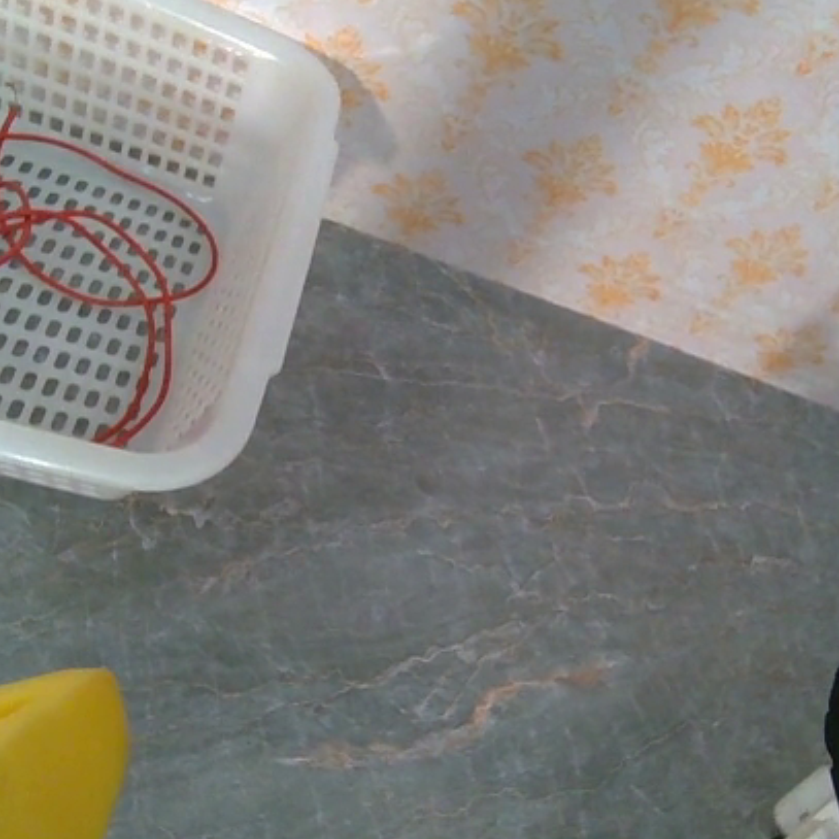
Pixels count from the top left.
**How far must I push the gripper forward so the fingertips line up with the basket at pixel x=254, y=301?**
About 248 millimeters, forward only.

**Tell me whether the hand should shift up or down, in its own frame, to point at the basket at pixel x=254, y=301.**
It's down in the gripper's frame.

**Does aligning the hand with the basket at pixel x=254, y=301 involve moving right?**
No.

